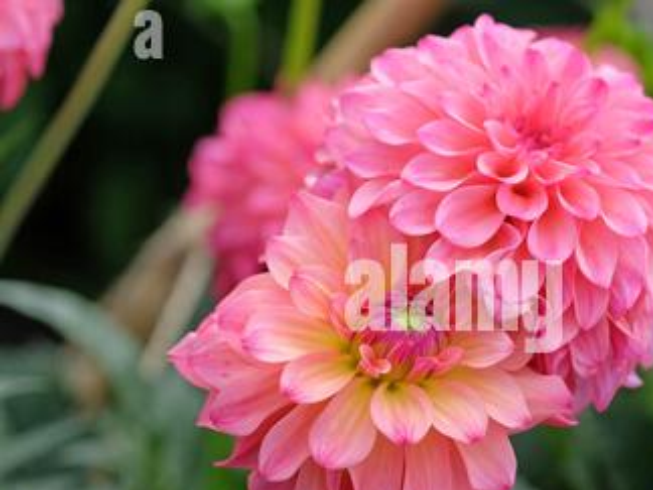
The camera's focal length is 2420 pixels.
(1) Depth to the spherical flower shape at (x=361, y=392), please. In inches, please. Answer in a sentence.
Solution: It's 25.4 in away.
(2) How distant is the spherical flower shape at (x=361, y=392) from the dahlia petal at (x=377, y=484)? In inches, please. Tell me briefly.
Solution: 1.0 in
